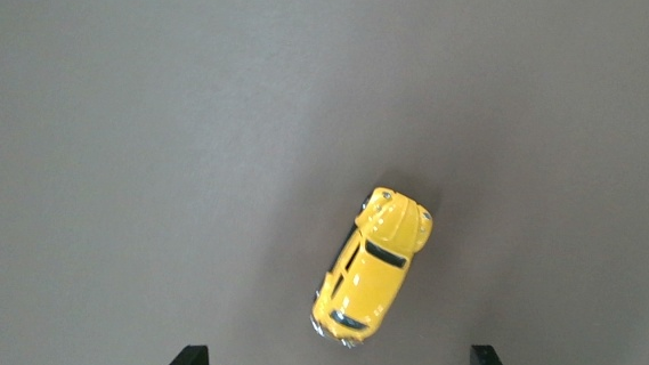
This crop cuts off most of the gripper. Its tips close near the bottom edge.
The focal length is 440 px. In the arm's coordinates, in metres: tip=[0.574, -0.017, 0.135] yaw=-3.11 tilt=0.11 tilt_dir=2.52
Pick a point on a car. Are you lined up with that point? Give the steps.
Car: pixel (372, 269)
Spot straight below the gripper: (335, 245)
Gap right in the picture ~ 0.022 m
Gap up in the picture ~ -0.008 m
Picture right, in the arm's axes = (cos(yaw), sin(yaw)) = (cos(-3.11), sin(-3.11)) = (-1.000, -0.032)
Picture up, in the arm's axes = (-sin(yaw), cos(yaw)) = (0.032, -1.000)
Move = gap right * picture right + gap up * picture up = 0.022 * (-1.000, -0.032) + (-0.008) * (0.032, -1.000) = (-0.022, 0.007) m
Target = tip + move = (0.574, -0.017) + (-0.022, 0.007) = (0.552, -0.010) m
Length of the move = sqrt((-0.022)**2 + 0.007**2) = 0.023 m
Lined up (within 0.02 m)? 0.023 >= 0.02, so no
